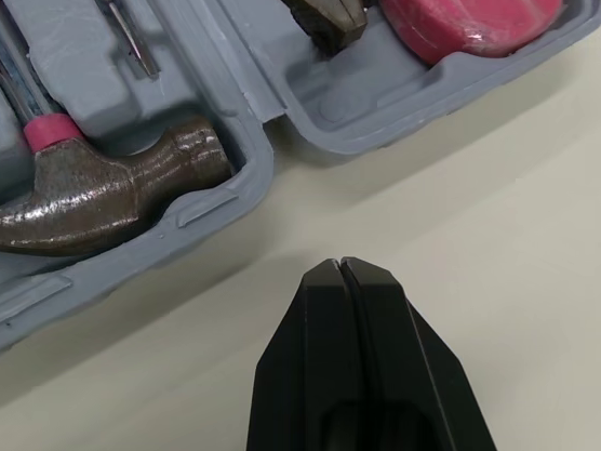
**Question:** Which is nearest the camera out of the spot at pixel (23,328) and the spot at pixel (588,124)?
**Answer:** the spot at pixel (23,328)

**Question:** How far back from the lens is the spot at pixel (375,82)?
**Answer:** 0.13 metres

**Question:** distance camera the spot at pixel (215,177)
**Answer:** 0.11 metres

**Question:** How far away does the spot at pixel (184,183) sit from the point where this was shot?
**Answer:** 0.11 metres

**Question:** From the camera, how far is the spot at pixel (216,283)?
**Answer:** 0.12 metres

